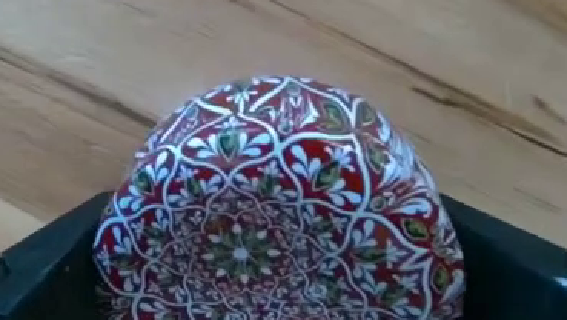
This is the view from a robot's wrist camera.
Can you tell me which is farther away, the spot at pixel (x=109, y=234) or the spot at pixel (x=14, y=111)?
The more distant is the spot at pixel (x=14, y=111).
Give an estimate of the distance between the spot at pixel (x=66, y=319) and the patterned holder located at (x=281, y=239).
Roughly 0.035 m.
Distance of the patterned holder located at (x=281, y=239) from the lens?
I'd say 0.079 m.
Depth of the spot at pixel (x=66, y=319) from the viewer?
That's 0.074 m.
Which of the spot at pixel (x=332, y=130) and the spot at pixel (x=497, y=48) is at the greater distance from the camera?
Farther: the spot at pixel (x=497, y=48)
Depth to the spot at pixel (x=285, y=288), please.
Depth: 0.082 m.
